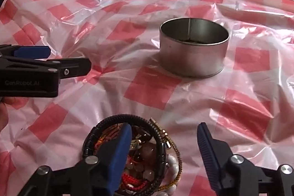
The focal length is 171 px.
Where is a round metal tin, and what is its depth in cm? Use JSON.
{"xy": [194, 51], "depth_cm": 19.7}
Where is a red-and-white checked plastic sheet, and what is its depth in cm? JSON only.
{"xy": [288, 94], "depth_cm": 16.5}
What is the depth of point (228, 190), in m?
0.062
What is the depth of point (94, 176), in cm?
6.8
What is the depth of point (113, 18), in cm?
34.0
